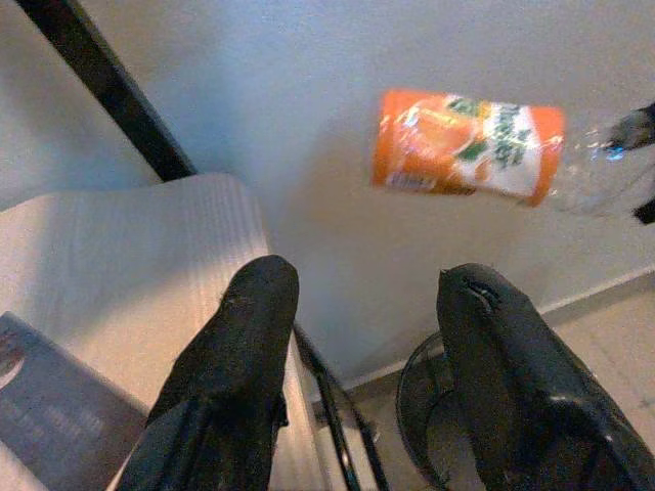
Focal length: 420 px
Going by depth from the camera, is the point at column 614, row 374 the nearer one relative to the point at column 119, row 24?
No.
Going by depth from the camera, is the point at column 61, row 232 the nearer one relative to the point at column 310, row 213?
Yes.
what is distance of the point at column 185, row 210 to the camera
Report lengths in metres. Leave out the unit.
0.272
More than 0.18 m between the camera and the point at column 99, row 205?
Yes.
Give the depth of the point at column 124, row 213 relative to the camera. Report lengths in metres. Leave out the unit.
0.283
